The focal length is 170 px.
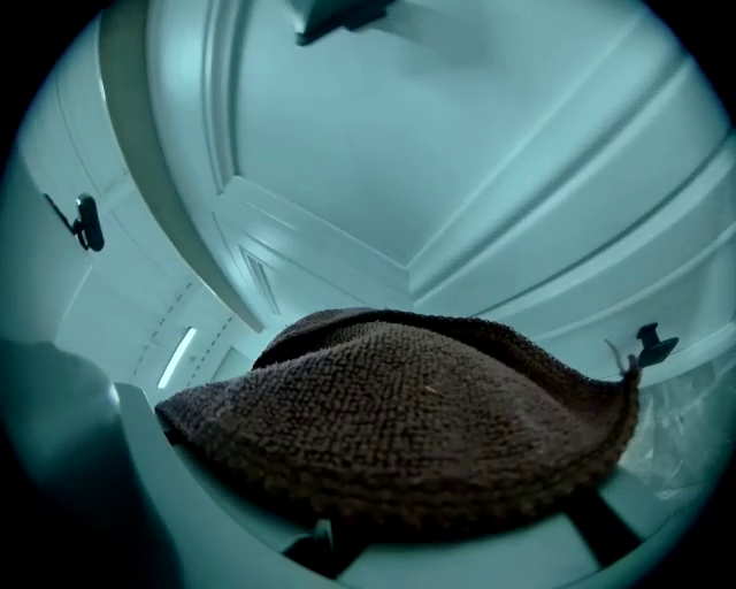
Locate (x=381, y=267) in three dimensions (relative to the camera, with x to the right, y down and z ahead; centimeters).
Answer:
(0.5, -1.3, 9.0)

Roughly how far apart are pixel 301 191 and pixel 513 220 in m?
0.087

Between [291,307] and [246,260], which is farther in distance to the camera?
[291,307]

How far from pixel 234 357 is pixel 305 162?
444.9cm

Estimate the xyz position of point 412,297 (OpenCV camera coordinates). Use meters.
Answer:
(0.023, 0.003, 0.098)

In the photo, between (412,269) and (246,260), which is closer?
(412,269)

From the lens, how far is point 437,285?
0.265 feet

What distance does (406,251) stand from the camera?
0.077 meters

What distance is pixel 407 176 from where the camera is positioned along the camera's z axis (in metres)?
0.052

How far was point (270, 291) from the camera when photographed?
0.210m

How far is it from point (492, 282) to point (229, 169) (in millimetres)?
150

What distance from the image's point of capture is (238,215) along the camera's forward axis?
3.98 inches

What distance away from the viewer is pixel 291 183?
0.230ft

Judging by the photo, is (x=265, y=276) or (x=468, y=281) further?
(x=265, y=276)

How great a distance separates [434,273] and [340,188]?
55 mm

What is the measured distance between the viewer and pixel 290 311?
236 mm

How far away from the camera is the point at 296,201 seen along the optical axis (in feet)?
0.256

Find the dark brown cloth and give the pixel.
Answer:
(391, 427)
